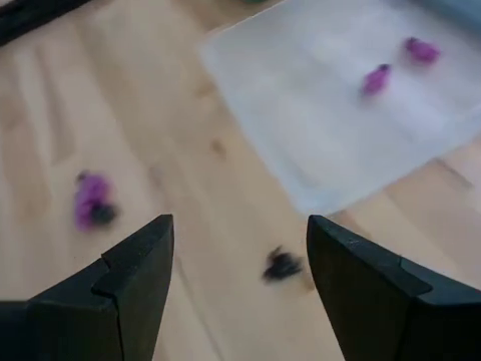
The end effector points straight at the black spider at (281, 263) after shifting 40 mm to the right and 93 mm down.
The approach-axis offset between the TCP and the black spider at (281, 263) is 117 mm.
